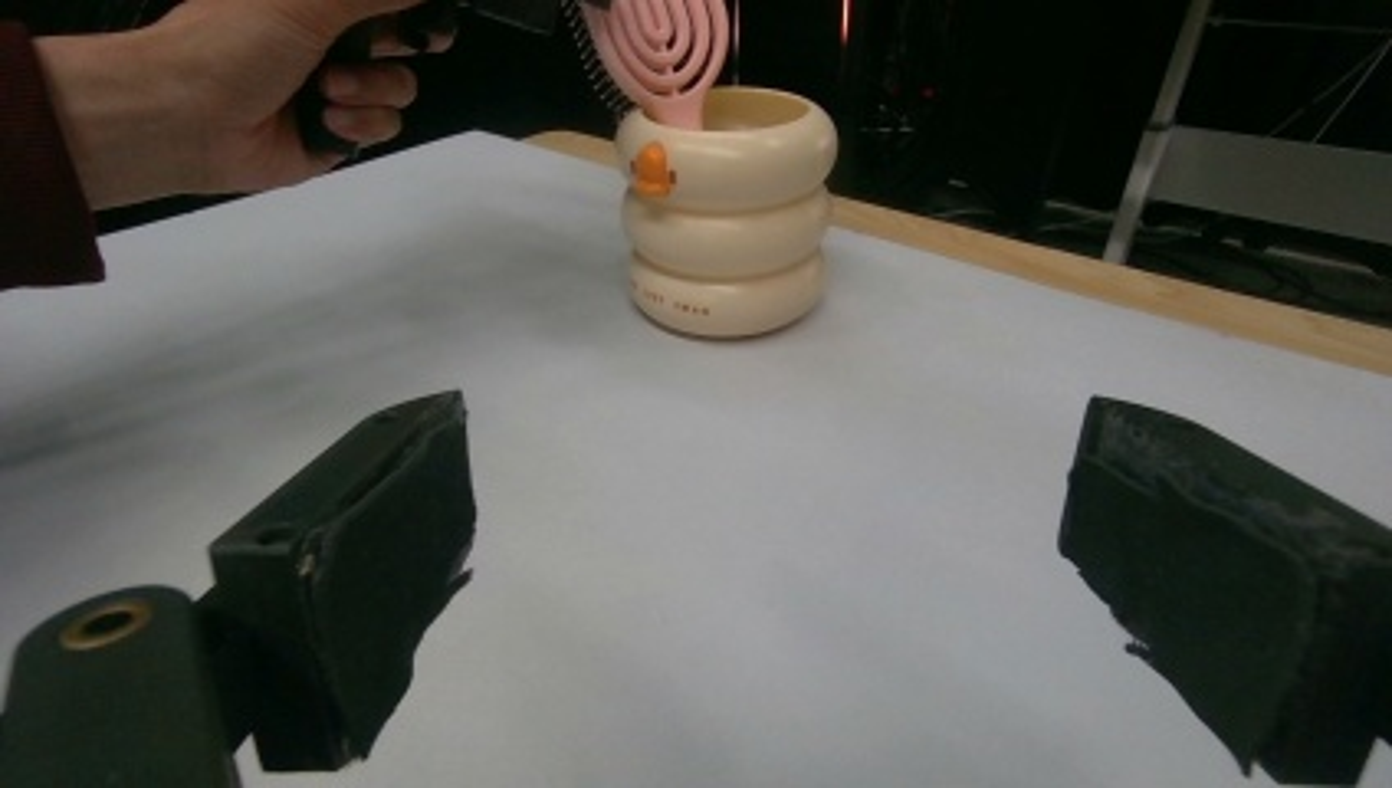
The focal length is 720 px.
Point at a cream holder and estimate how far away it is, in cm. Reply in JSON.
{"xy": [727, 201], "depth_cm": 30.2}
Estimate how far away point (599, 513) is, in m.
0.255
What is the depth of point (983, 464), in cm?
27.0
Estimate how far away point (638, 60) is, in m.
0.297
